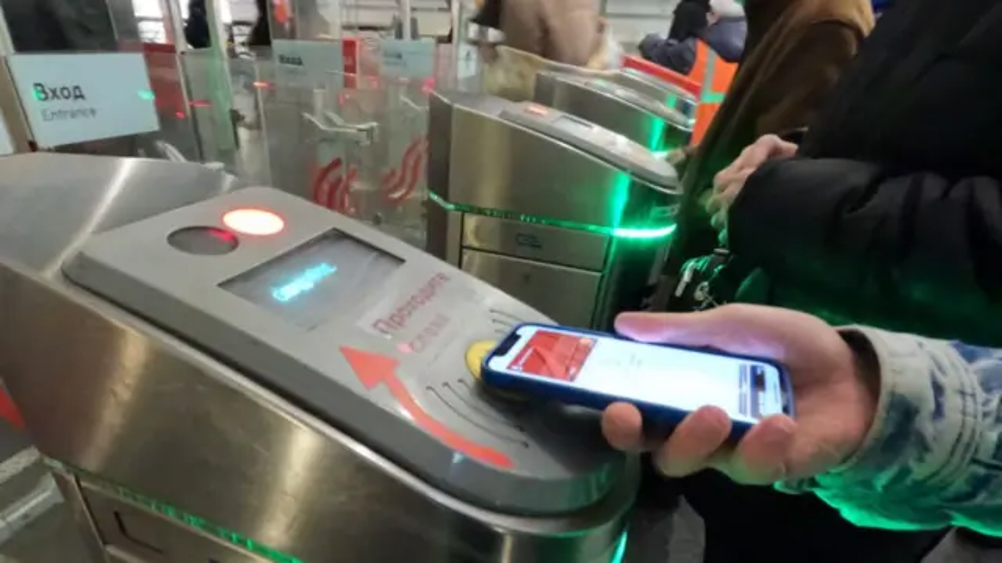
- the smartphone max extent: 0.143 m
- the blue phone case depth from viewpoint: 0.411 m
- length estimate for the blue phone case: 0.139 m
